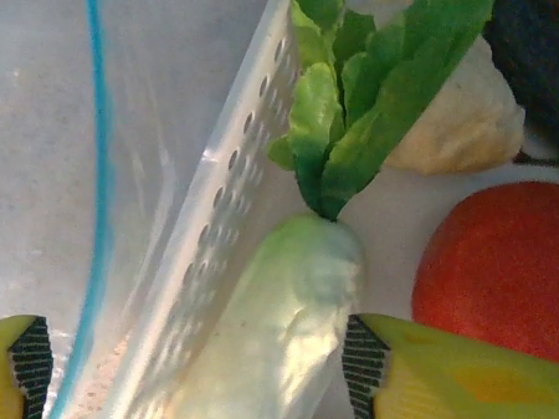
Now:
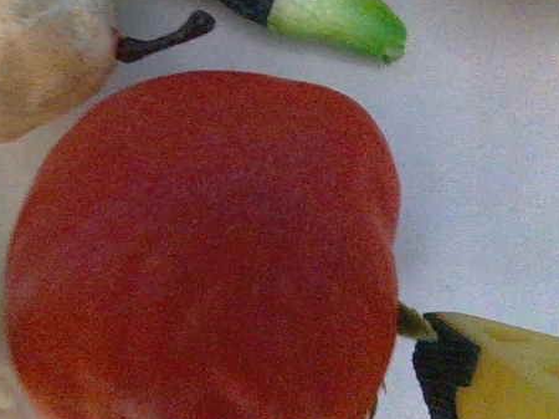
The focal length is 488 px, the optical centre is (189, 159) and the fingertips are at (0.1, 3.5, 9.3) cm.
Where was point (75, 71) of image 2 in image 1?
[495, 157]
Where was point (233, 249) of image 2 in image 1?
out of view
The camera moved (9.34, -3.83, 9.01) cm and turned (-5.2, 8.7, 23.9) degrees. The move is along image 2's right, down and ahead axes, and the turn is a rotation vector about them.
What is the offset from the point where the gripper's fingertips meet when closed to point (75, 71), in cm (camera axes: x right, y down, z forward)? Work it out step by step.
In image 1: (495, 157)
Lens distortion: small
Without the rotation = (495, 157) rotated by (5.2, -8.7, -23.9) degrees = (372, 14)
Disparity in x = 372 - 75 = 297 px
Pixels from centre = 372 - 189 = 183 px
Depth = (focal length × move right - pixels from centre × move ahead) / disparity = (488 × 9.34 - 183 × 9.01) / 297 = (4557.92 - 1648.83) / 297 = 2909.09 / 297 = 9.8 cm
Right of the camera = (x - centre x) × depth / focal length = (75 - 189) × 9.8 / 488 = -2.3 cm
Down from the camera = (y - centre y) × depth / focal length = (71 - 159) × 9.8 / 488 = -1.8 cm
Offset = (right, down, depth) - fingertips = (-2.3, -1.8, 9.8) - (0.1, 3.5, 9.3) = (-2.4, -5.3, 0.5) cm
Between the fingers? no
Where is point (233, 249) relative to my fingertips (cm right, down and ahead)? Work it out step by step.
In image 1: out of view, so can't triangulate
Depth by eye ≈ 6.3 cm
Right of the camera = (x - centre x) × depth / focal length = (233 - 189) × 6.3 / 488 = 0.6 cm
Down from the camera = (y - centre y) × depth / focal length = (249 - 159) × 6.3 / 488 = 1.2 cm
Offset = (right, down, depth) - fingertips = (0.6, 1.2, 6.3) - (0.1, 3.5, 9.3) = (0.5, -2.3, -3.0) cm
Between the fingers? no
